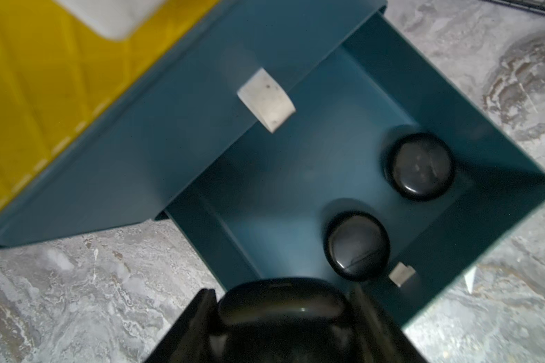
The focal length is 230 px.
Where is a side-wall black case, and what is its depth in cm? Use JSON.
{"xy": [421, 165], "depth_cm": 17.4}
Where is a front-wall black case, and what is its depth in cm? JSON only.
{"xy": [357, 244], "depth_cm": 17.3}
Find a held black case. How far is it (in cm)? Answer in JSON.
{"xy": [279, 301], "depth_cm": 6.7}
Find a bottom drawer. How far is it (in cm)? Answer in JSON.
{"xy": [477, 223], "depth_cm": 14.5}
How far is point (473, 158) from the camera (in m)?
0.167
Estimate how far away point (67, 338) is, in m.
0.217
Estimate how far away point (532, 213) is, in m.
0.121
